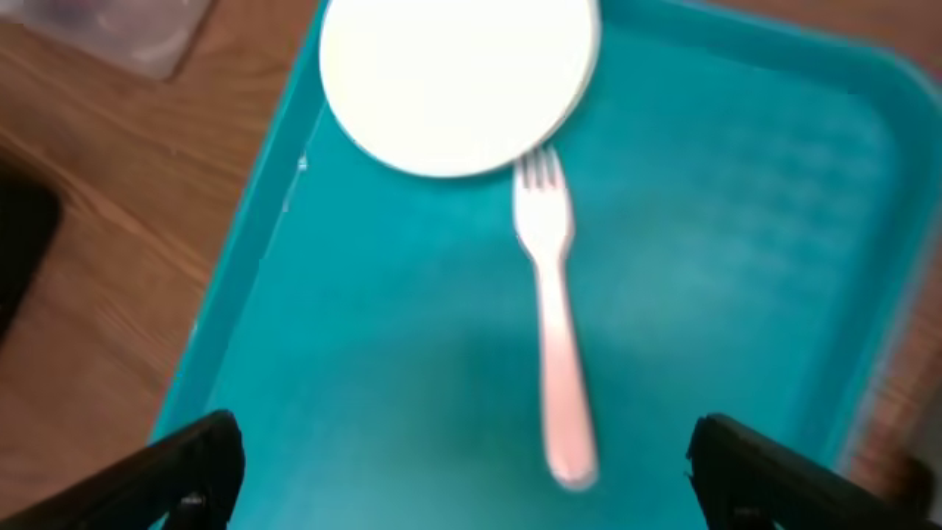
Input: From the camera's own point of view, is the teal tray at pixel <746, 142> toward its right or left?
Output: Right
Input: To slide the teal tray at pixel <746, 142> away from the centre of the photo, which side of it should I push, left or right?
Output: Left
